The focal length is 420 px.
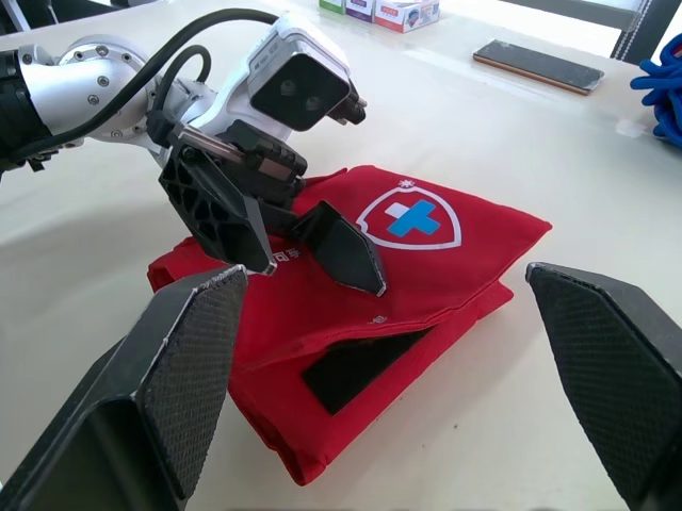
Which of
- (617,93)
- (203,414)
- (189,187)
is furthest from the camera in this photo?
(617,93)

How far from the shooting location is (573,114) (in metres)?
0.453

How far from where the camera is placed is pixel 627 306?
0.233ft

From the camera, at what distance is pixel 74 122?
249 millimetres

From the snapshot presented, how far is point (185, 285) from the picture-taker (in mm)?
81

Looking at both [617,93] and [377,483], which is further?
[617,93]

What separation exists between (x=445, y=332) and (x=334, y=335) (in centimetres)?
7.5

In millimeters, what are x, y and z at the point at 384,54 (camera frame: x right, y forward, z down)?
(54, 551, -267)

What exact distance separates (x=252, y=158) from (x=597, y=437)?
18.8cm

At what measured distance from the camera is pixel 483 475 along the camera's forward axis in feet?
0.647

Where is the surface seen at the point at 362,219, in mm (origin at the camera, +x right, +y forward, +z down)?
(12, 259, -22)

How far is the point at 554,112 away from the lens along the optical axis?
1.491ft

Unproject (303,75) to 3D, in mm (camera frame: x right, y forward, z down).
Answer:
(-21, 216, -94)

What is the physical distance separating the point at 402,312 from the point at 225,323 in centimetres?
13.7

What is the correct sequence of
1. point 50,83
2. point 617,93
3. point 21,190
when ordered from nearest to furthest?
point 50,83, point 21,190, point 617,93

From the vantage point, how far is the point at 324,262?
0.803 ft

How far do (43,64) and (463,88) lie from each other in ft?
1.346

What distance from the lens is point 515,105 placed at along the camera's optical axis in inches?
18.18

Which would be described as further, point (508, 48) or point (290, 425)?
point (508, 48)

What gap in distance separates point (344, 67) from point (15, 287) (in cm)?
26.5

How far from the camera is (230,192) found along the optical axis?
0.581ft

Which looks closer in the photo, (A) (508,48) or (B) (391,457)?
(B) (391,457)

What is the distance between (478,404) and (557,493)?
51mm
